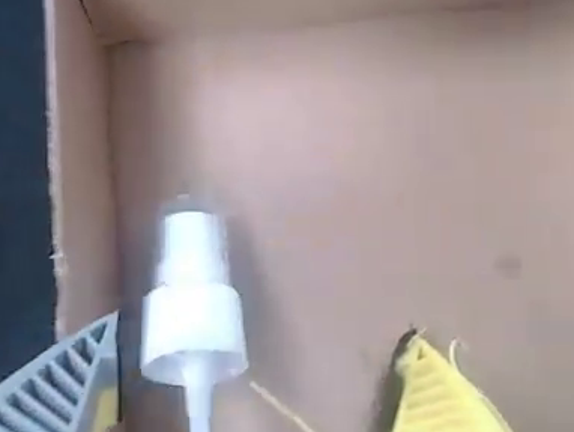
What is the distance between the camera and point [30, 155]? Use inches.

It's 7.0 in away.

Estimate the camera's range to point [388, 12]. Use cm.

It's roughly 18.8 cm from the lens.

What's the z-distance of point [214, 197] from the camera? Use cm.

That's 17.8 cm.

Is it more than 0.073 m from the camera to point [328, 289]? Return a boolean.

true

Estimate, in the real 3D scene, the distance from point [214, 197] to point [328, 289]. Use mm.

approx 38 mm

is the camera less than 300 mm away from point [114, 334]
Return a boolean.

true

